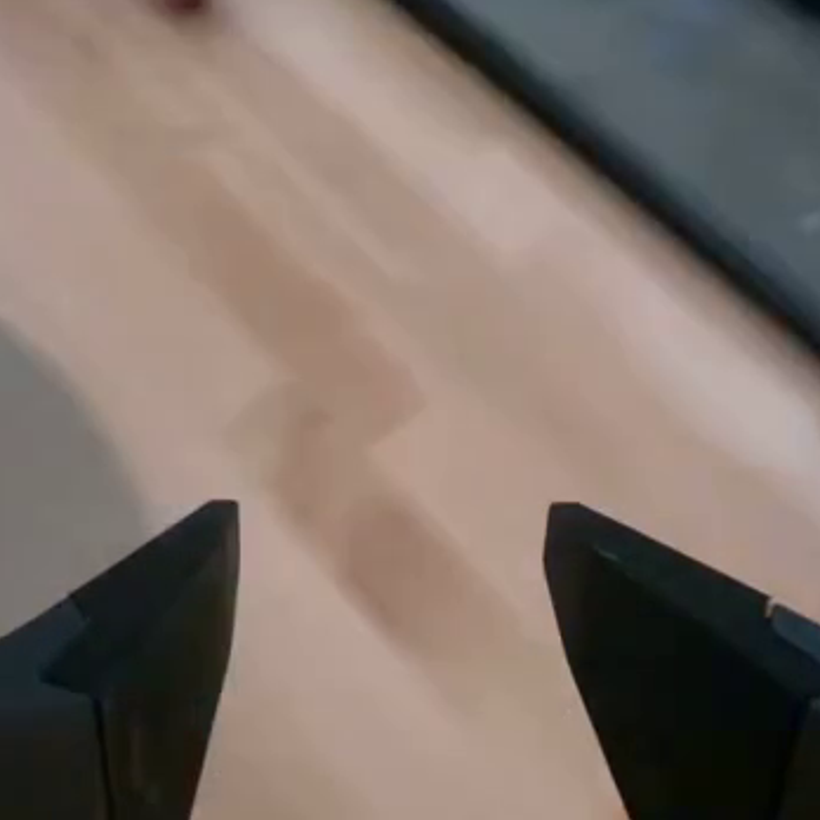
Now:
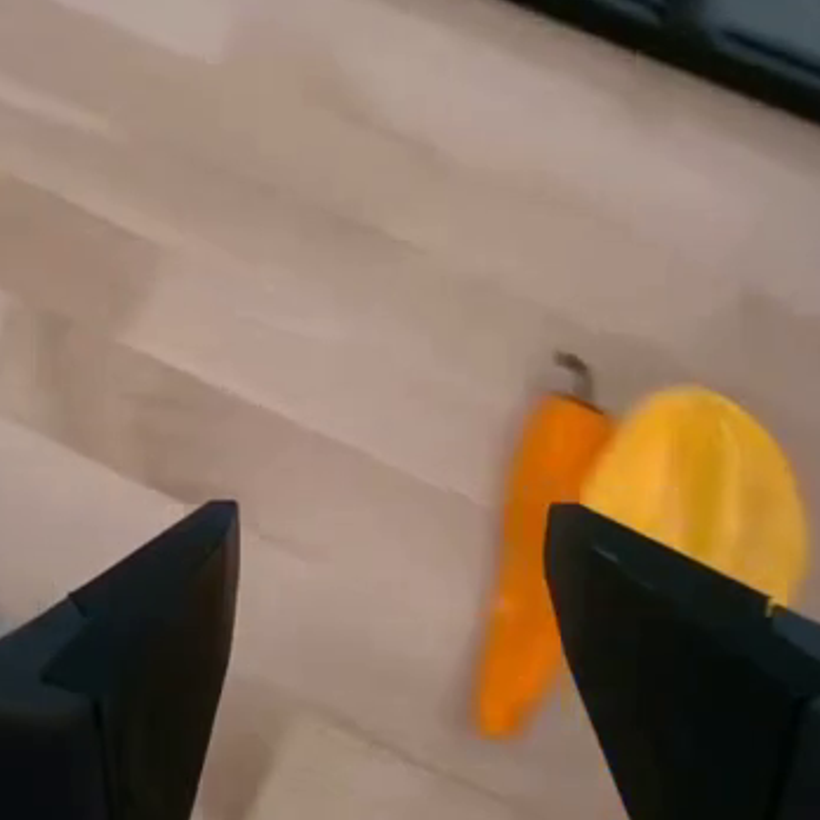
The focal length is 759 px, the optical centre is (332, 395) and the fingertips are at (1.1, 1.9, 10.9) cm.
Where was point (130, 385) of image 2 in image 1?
[363, 488]
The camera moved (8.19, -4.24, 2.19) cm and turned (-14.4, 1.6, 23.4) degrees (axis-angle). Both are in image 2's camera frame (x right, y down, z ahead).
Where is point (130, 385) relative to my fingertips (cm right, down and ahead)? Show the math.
In image 1: (363, 488)
Lens distortion: small
Without the rotation = (363, 488) rotated by (14.4, -1.6, -23.4) degrees = (338, 286)
Disparity in x = 338 − 130 = 208 px
Pixels from centre = 338 − 332 = 6 px
Depth = (focal length × move right − pixels from centre × move ahead) ÷ disparity = (759 × 8.19 − 6 × 2.19) ÷ 208 = (6216.21 − 13.14) ÷ 208 = 6203.07 ÷ 208 = 29.8 cm
Right of the camera = (x − centre x) × depth ÷ focal length = (130 − 332) × 29.8 ÷ 759 = -7.9 cm
Down from the camera = (y − centre y) × depth ÷ focal length = (385 − 395) × 29.8 ÷ 759 = -0.4 cm
Offset = (right, down, depth) − fingertips = (-7.9, -0.4, 29.8) − (1.1, 1.9, 10.9) = (-9.0, -2.3, 18.9) cm
Between the fingers? no
